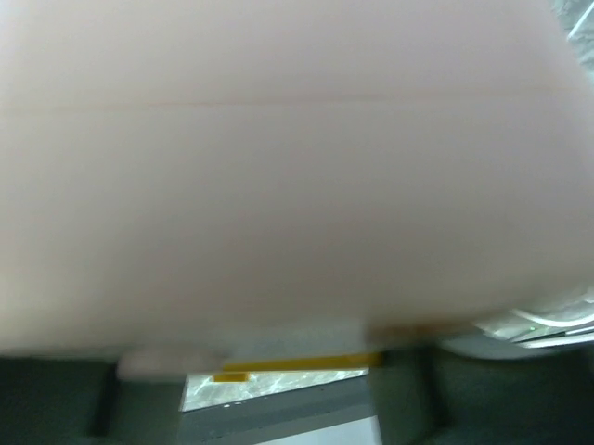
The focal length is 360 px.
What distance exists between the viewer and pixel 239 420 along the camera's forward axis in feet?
1.241

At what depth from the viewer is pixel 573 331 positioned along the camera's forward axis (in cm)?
40.3

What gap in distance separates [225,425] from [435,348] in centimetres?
37.5

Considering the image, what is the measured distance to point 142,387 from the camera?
83 mm

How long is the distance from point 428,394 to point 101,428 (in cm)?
6.2

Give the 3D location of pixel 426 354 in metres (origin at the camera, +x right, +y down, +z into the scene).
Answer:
(0.025, 0.025, 0.069)

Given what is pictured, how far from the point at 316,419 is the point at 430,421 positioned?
1.311 feet

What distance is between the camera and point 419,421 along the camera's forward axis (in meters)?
0.070

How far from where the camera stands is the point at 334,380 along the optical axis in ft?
1.199

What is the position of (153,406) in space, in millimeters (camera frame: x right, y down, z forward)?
(-35, 45, 89)

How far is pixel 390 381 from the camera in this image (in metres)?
0.089

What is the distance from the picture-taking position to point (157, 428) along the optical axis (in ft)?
0.302

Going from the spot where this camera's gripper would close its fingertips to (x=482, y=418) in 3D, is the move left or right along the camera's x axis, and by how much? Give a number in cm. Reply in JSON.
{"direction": "right", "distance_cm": 3.3}

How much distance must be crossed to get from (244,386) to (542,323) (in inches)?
12.16

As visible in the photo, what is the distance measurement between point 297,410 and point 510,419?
1.268 ft

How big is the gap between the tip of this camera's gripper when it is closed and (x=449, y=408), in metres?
0.096

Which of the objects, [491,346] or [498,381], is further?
[491,346]

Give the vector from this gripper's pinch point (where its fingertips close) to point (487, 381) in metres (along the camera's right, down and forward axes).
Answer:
(0.031, 0.003, -0.102)

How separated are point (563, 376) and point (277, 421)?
16.32 inches

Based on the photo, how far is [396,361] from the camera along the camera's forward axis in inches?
3.32

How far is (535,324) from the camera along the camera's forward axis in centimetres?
37.3

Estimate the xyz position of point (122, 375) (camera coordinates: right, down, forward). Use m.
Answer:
(-0.035, 0.031, 0.073)
